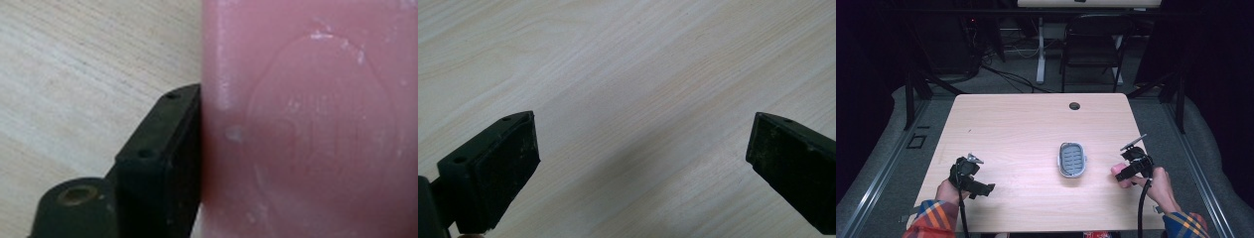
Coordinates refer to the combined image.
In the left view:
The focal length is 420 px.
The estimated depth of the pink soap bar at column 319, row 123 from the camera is 82 mm.
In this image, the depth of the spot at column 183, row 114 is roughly 87 mm.
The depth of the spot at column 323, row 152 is 83 mm.
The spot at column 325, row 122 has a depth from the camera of 82 mm.
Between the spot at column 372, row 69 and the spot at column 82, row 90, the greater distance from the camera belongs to the spot at column 82, row 90.
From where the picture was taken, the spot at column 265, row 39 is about 82 mm away.
